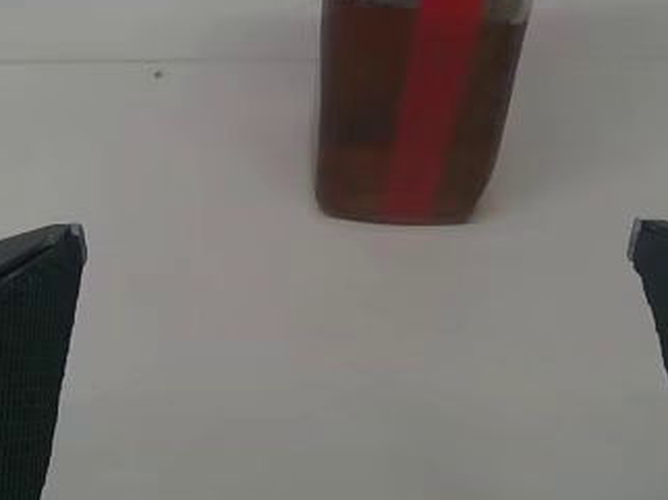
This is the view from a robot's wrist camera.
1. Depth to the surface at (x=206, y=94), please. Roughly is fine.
22 cm
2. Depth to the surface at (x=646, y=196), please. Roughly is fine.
20 cm
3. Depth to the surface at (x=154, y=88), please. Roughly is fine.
22 cm
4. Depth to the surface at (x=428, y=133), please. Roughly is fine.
18 cm
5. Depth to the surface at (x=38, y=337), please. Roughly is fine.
8 cm
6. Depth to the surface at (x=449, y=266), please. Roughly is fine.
19 cm
